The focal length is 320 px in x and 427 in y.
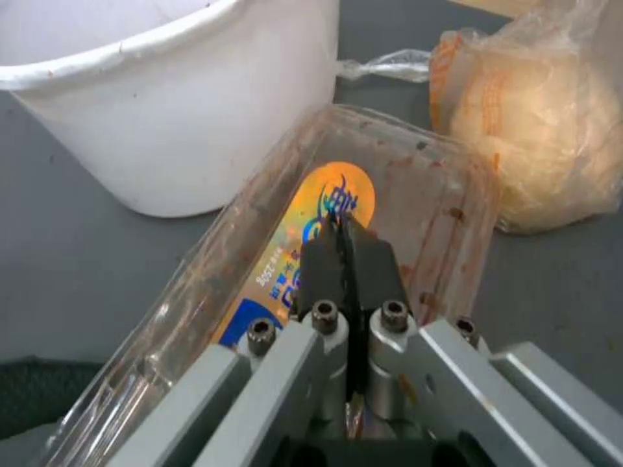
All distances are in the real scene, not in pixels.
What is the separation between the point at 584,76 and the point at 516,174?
0.038 meters

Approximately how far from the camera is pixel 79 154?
16.5cm

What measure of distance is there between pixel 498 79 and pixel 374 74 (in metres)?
0.117

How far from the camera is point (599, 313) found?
13.4cm

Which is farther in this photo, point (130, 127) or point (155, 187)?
point (155, 187)

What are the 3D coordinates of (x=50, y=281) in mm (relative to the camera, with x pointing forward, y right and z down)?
(190, -162, 23)

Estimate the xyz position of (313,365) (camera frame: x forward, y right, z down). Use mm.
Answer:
(78, 0, 25)

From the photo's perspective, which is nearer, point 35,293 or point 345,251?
point 345,251

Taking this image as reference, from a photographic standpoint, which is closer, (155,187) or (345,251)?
(345,251)

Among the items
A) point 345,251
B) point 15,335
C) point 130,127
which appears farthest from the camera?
point 15,335

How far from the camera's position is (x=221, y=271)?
0.165 metres

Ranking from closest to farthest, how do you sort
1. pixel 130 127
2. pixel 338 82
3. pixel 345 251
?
pixel 345 251 → pixel 130 127 → pixel 338 82

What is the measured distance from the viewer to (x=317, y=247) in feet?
0.392

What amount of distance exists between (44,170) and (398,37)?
0.985ft

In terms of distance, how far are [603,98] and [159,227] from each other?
234 mm

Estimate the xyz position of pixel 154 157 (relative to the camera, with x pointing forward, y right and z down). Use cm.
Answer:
(16.2, -8.3, -2.9)

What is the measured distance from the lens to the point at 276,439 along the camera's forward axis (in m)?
0.062

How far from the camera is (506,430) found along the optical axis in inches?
2.28

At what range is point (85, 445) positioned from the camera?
13.6cm

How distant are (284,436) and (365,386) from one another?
4.0cm

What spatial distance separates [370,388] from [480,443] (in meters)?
0.036

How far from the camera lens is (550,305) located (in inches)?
5.46

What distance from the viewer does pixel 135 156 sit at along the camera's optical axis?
159mm
